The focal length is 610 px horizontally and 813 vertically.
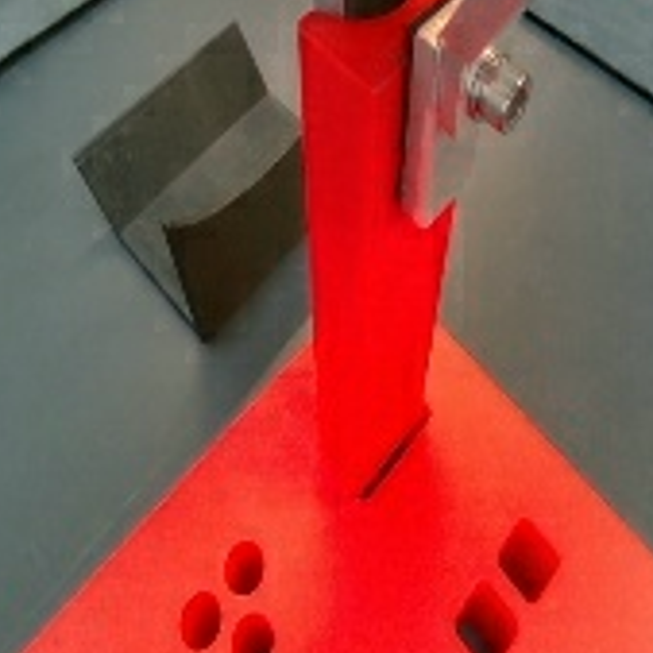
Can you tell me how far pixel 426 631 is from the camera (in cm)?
21.7

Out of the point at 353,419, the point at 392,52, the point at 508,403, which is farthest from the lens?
the point at 508,403

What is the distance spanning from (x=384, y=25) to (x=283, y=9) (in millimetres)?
331

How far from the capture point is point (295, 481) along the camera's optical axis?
24.1cm

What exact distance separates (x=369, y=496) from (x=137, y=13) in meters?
0.335

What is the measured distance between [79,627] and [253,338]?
5.35 inches

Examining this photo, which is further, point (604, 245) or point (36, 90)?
point (36, 90)

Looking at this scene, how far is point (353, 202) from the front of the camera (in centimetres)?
14.4

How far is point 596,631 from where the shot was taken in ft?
0.699

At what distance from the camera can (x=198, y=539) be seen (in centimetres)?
23.4

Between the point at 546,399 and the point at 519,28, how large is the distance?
8.56 inches

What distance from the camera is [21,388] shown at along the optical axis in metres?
0.321

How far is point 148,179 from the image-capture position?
0.355m

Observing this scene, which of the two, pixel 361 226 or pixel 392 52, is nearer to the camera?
pixel 392 52

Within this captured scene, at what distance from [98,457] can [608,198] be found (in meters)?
0.302

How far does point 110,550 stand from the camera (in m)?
0.285

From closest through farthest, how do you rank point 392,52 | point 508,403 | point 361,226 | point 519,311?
point 392,52, point 361,226, point 508,403, point 519,311

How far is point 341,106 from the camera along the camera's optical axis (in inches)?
5.16

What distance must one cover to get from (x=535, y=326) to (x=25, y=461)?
263 millimetres

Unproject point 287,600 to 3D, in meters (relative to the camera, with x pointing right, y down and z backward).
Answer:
(-0.014, 0.074, -0.224)

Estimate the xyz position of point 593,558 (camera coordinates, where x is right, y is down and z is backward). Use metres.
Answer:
(0.099, 0.065, -0.223)

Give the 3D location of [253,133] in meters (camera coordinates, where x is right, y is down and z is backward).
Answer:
(-0.045, -0.090, -0.374)
